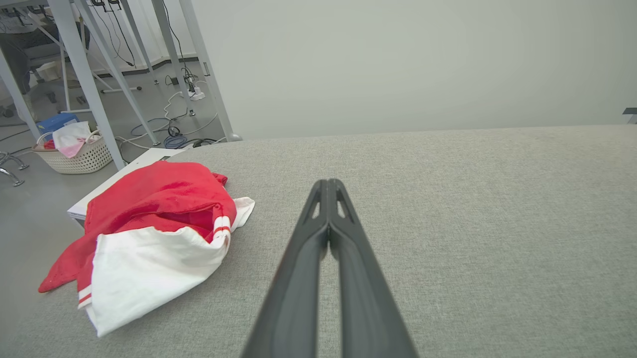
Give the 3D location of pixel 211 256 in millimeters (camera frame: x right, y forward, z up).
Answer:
(-86, 197, -70)

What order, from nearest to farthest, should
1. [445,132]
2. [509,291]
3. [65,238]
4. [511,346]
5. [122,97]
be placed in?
[511,346] → [509,291] → [445,132] → [65,238] → [122,97]

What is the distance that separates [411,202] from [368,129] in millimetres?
454

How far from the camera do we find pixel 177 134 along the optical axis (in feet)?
4.495

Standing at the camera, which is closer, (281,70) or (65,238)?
(281,70)

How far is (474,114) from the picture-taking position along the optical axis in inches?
26.31

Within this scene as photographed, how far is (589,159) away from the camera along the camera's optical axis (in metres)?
0.341

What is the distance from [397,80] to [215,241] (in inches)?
23.42

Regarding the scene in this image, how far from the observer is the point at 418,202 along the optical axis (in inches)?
11.61

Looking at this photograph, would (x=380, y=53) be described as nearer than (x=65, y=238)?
Yes

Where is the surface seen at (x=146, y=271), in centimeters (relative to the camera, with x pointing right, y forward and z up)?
(-15.2, 21.1, -8.9)

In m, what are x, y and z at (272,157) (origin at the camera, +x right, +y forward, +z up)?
(-0.075, 0.413, 0.023)

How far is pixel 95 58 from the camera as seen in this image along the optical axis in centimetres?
219.1

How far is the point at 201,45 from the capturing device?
0.603 metres

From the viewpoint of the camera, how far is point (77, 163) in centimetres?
105.9

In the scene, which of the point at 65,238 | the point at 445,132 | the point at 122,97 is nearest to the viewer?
the point at 445,132

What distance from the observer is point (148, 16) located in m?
2.493

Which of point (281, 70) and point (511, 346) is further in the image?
point (281, 70)

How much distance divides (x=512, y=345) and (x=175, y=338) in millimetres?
277

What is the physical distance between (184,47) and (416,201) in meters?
3.136

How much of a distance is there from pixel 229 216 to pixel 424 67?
1.954 feet

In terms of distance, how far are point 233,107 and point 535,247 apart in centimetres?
71.3

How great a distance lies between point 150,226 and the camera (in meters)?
0.235
